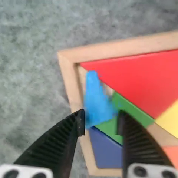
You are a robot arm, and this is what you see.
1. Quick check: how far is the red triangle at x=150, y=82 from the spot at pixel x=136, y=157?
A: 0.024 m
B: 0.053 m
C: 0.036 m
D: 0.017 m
B
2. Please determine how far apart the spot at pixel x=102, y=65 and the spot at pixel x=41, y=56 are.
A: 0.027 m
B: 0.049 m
B
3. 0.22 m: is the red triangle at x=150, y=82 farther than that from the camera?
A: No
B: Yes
A
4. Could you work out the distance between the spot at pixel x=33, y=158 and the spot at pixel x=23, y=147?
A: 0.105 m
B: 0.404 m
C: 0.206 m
A
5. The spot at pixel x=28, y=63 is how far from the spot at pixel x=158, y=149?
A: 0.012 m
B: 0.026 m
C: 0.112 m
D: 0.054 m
C
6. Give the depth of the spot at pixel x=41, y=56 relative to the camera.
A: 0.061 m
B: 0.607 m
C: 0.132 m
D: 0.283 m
C
